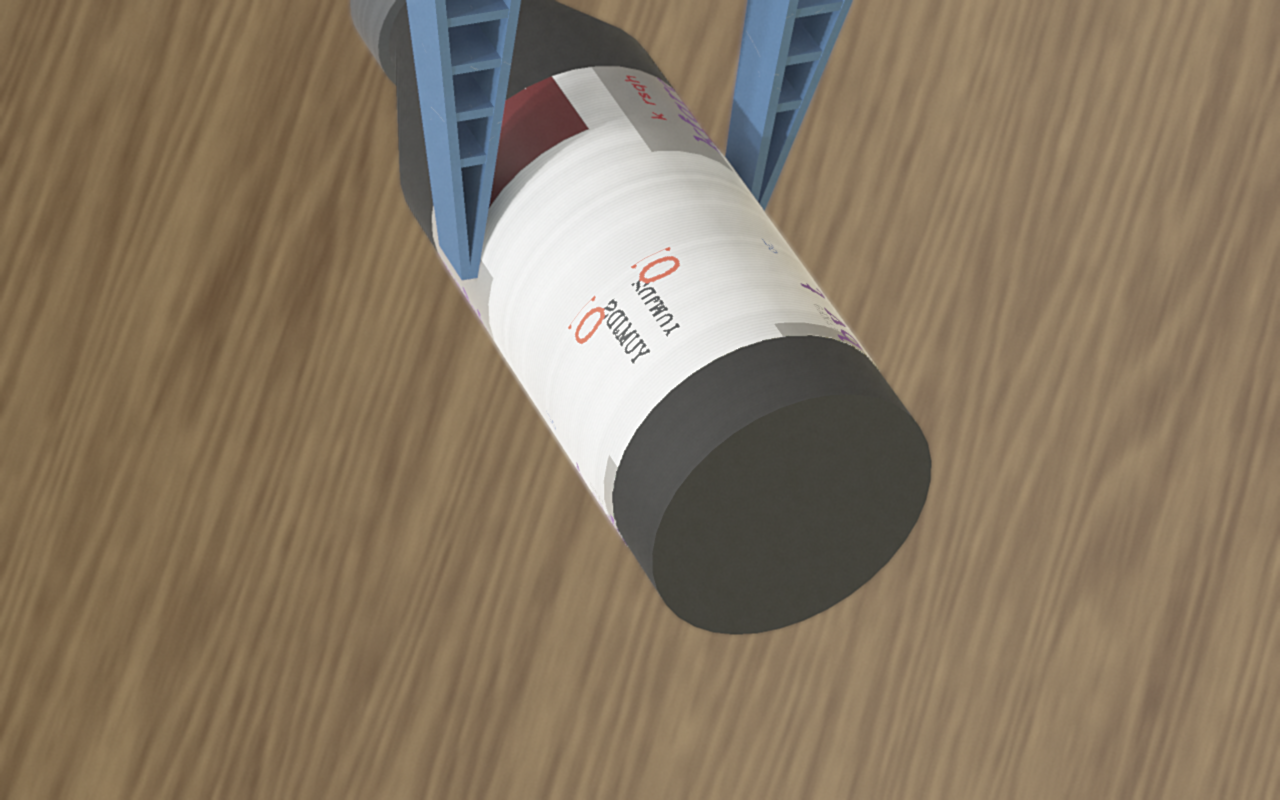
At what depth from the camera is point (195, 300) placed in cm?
191.3

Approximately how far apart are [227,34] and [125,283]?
0.356ft

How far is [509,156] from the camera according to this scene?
2.693 feet

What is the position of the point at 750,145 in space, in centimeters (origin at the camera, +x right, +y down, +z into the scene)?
(1.8, -4.2, 83.4)

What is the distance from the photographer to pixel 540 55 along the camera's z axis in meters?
0.833

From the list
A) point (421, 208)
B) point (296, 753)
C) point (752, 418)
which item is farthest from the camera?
point (296, 753)

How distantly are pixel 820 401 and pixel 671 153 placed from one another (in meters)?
0.064

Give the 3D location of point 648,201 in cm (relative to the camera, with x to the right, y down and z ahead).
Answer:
(0.1, -3.2, 80.5)

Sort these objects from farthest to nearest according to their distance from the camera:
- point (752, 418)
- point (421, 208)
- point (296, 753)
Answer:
point (296, 753)
point (421, 208)
point (752, 418)

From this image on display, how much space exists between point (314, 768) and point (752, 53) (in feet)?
3.478

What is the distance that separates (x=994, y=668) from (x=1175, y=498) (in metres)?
0.097

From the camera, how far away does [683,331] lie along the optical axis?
2.573 feet

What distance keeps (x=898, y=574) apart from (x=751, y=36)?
1.075m

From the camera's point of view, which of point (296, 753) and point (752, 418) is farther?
point (296, 753)

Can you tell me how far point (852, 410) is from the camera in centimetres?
77.7

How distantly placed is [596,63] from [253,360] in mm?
1084

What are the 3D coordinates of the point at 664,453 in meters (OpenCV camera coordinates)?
(0.004, 0.008, 0.775)

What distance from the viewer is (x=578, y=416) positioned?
795mm

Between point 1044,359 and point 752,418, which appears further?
point 1044,359

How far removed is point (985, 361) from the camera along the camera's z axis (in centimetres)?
191.8

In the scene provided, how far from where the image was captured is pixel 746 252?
798 mm

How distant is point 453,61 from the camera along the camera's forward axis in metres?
0.790
